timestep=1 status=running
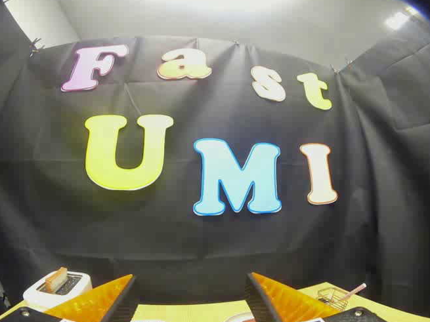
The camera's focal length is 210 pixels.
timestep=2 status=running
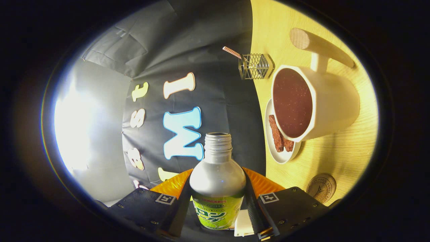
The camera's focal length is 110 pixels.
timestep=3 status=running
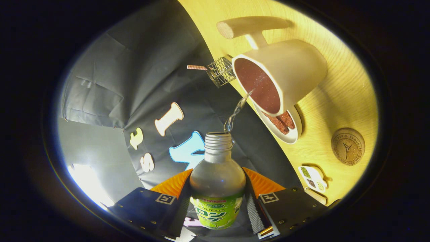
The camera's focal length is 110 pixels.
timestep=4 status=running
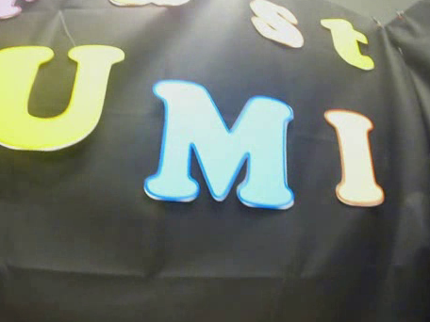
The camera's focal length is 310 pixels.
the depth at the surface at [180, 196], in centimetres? 60.7 centimetres
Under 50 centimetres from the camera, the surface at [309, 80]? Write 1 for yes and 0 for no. 0
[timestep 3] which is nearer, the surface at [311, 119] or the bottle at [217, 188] the bottle at [217, 188]
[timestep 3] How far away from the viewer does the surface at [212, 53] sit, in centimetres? 41.6 centimetres
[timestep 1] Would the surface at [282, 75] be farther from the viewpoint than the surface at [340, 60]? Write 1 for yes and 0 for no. 0
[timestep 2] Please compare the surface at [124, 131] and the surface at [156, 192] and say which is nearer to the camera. the surface at [156, 192]
